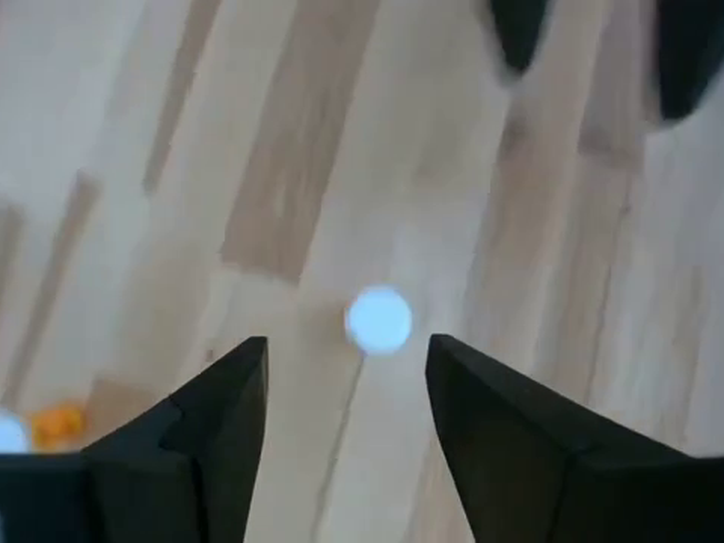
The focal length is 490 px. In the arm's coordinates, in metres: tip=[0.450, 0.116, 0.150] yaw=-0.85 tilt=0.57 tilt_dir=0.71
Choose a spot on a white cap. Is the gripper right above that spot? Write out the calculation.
White cap: at (377, 320)
Spot straight below the gripper: (321, 368)
Gap right in the picture ≈ 0.020 m
Gap up in the picture ≈ 0.018 m
Picture right, in the arm's axes = (cos(yaw), sin(yaw)) = (cos(-0.85), sin(-0.85)) = (0.660, -0.751)
Picture up, in the arm's axes = (-sin(yaw), cos(yaw)) = (0.751, 0.660)
Move = gap right × picture right + gap up × picture up = 0.020 × (0.660, -0.751) + 0.018 × (0.751, 0.660) = (0.027, -0.003) m
New position = tip + move = (0.450, 0.116) + (0.027, -0.003) = (0.477, 0.113) m
Length of the move = √(0.027² + (-0.003)²) = 0.027 m
Lined up (within 0.02 m)? 0.027 ≥ 0.02, so no
